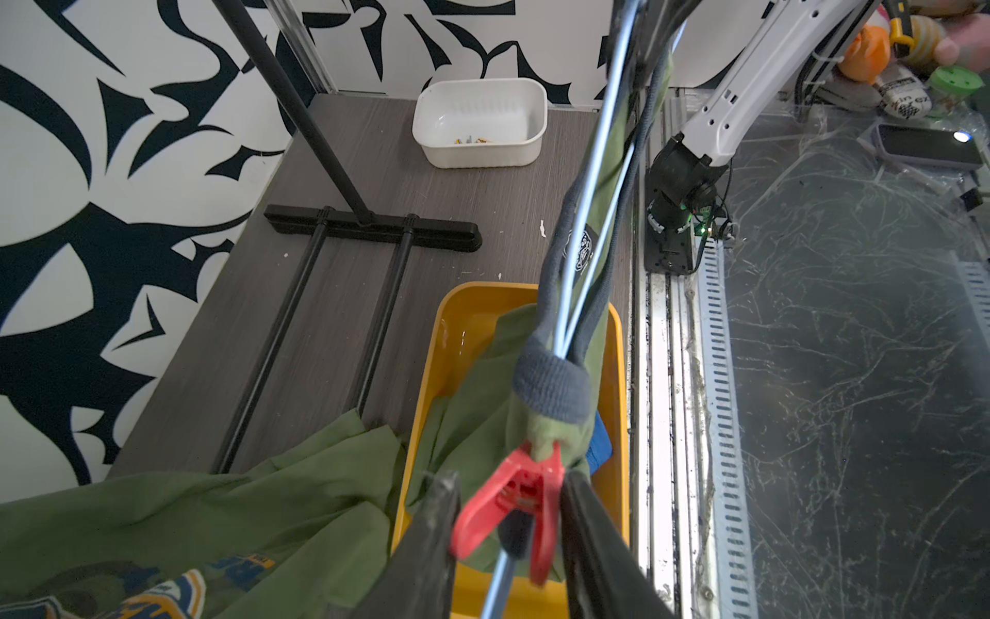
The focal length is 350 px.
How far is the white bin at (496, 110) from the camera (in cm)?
71.6
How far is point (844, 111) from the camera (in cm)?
65.0
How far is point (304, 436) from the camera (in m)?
0.49
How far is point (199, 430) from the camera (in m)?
0.50
